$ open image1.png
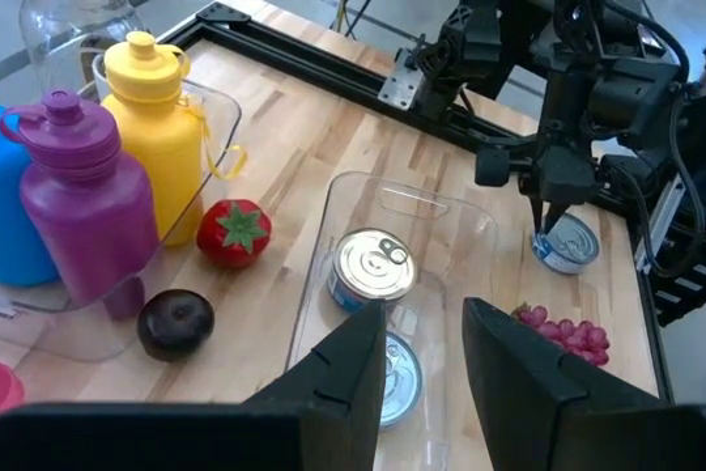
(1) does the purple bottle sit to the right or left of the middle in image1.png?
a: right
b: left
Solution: b: left
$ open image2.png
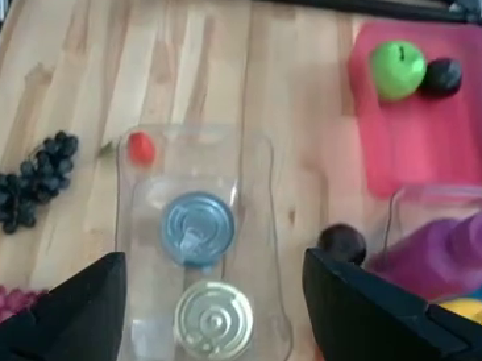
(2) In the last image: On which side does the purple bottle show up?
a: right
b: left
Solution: a: right
